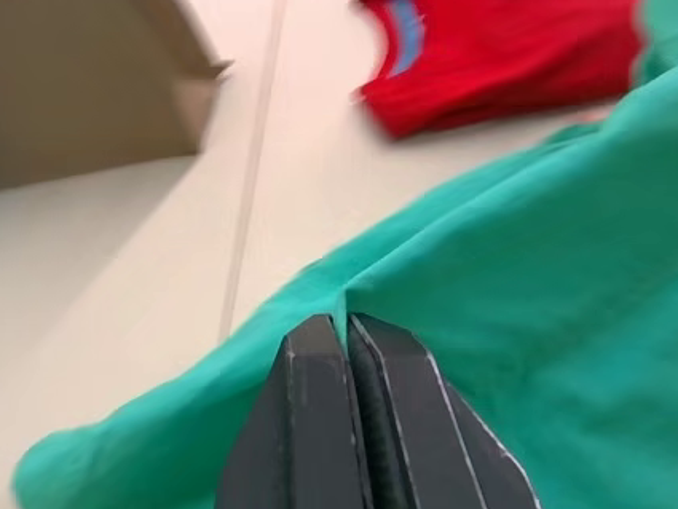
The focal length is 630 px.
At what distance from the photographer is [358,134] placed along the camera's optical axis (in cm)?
42.5

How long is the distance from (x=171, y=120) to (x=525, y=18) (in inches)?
9.50

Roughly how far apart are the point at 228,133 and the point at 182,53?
0.067 meters

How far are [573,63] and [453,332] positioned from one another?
28.8 cm

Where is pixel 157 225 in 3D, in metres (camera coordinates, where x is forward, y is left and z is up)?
(0.426, 0.127, 0.020)

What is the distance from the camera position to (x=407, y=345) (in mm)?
79

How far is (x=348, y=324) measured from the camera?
88 millimetres

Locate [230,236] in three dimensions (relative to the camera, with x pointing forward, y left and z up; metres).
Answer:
(0.397, 0.070, 0.011)

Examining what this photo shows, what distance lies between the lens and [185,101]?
1.434ft

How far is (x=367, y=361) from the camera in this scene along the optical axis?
3.01 inches

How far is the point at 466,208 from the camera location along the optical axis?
106mm

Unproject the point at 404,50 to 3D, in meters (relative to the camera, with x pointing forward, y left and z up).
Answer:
(0.447, -0.043, 0.140)

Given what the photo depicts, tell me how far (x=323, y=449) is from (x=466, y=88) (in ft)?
1.124

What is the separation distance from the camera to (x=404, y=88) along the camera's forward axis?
16.22 inches

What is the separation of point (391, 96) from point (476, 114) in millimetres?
61

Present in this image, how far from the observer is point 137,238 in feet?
1.385

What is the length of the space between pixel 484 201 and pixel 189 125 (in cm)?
37.1

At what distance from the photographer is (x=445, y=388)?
0.072 metres
